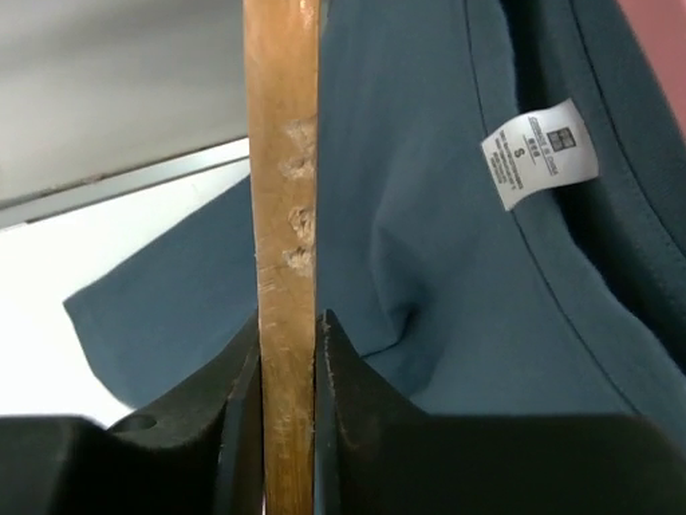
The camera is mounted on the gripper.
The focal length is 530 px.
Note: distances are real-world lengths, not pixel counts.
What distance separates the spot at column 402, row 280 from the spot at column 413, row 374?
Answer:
about 100 millimeters
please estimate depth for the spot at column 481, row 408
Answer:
about 271 millimeters
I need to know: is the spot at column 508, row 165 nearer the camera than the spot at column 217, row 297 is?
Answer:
yes
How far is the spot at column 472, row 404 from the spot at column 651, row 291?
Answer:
about 159 millimeters
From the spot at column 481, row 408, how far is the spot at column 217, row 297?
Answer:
about 287 millimeters
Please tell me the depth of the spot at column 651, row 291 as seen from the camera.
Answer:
about 139 millimeters
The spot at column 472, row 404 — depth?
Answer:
about 282 millimeters
